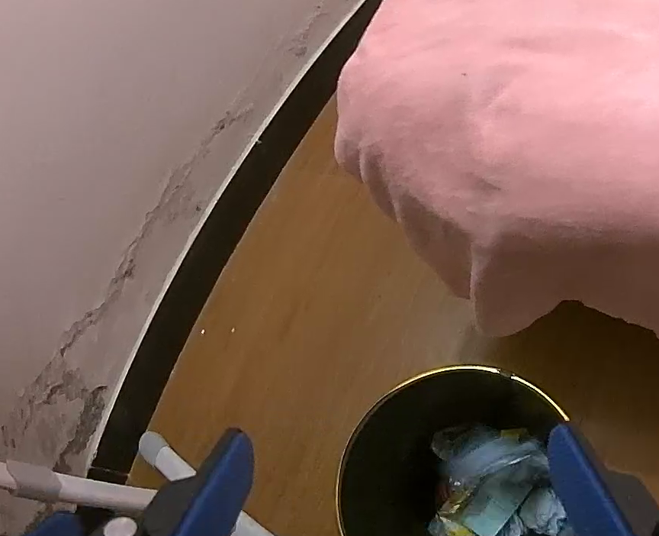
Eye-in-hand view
**Question:** What is the distance between the camera and the spot at pixel (309, 122) in centimeters? No need to be exact.
**Answer:** Around 114 cm

**Question:** What is the distance between the camera and the spot at pixel (570, 306) in centimeters? No need to be exact.
**Answer:** Around 63 cm

**Question:** What is the distance between the camera and the spot at pixel (130, 38) in centimeters? No need to be exact.
**Answer:** Around 76 cm

